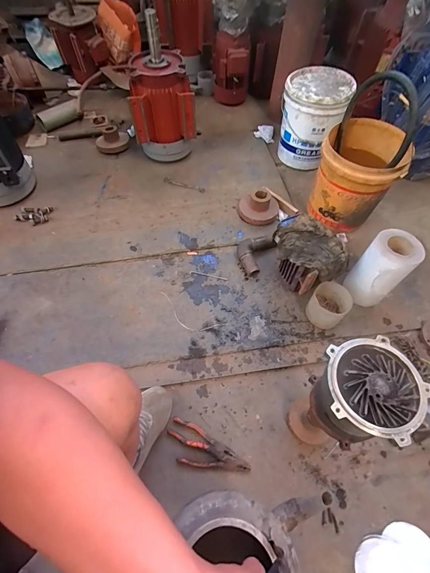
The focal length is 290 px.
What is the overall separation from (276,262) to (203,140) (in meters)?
0.818

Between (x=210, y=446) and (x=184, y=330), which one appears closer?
(x=210, y=446)

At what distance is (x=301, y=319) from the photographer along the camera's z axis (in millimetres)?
1003

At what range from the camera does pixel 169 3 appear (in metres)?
1.431

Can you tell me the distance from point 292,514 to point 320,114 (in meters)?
1.345

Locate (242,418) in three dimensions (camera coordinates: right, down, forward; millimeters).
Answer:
(82, 385, 857)

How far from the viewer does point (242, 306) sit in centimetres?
103.3

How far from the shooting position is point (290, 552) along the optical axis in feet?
1.414

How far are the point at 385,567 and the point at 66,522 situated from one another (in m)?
0.821

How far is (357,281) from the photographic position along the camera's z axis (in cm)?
98.5

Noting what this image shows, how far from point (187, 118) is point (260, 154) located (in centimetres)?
44.9

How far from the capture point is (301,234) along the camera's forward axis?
955 mm

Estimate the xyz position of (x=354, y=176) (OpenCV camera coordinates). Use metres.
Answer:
(0.471, -0.371, 0.990)

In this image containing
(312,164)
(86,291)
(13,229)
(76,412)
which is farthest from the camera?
(312,164)

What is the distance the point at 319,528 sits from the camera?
72.4 cm

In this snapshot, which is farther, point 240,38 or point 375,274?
point 240,38

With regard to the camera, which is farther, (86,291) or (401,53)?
(401,53)

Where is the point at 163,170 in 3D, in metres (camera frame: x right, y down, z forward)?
(-0.250, -0.566, 1.432)

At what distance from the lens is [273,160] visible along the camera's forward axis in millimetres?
1496

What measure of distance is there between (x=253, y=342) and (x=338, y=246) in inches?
16.10

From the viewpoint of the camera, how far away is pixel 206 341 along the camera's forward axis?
0.960 metres

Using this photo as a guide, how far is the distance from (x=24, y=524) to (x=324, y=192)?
1.185 meters

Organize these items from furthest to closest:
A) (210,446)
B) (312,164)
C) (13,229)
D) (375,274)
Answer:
1. (312,164)
2. (13,229)
3. (375,274)
4. (210,446)
